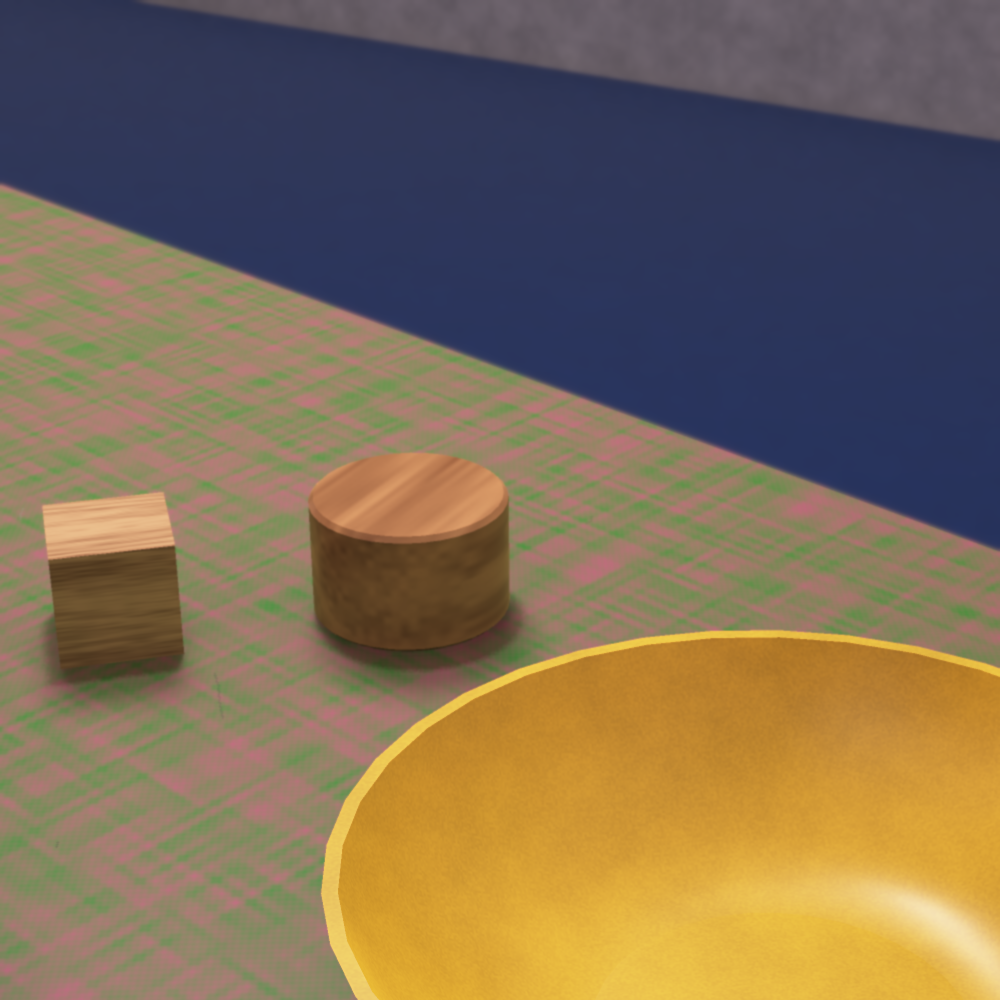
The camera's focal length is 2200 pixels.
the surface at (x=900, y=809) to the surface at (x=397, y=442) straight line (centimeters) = 25.3
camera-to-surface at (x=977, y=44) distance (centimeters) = 377.9
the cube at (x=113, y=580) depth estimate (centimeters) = 54.7
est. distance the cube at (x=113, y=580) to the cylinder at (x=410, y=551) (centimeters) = 7.4
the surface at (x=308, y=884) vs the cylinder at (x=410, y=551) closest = surface at (x=308, y=884)
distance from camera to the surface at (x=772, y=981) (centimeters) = 43.5
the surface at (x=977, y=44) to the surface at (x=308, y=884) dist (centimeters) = 352.5
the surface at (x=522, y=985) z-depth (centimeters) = 42.9
